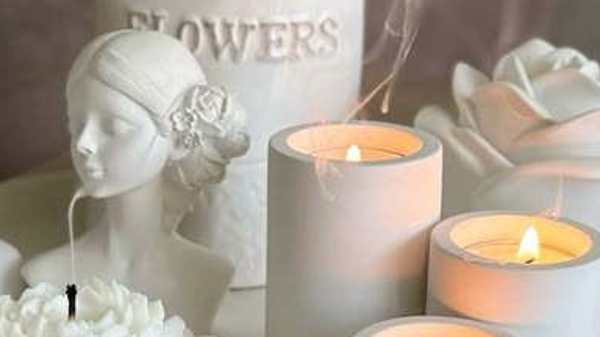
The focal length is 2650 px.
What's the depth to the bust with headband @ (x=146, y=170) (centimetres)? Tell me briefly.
Approximately 81.3 centimeters.
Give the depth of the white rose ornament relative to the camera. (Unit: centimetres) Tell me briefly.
85.0 centimeters, roughly.
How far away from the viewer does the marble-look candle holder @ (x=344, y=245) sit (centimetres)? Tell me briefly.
I'd estimate 79.1 centimeters.
